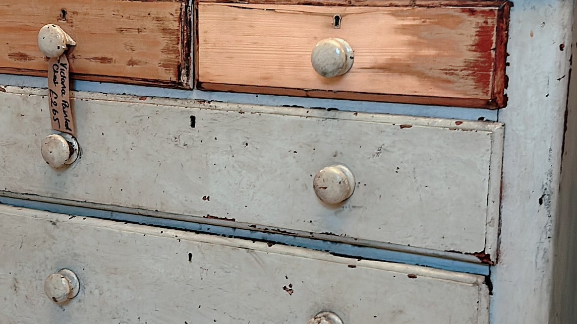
Tell me how wide the paper price tag near <60, 95> is.
A. 0.03 m
B. 0.05 m
Answer: A. 0.03 m
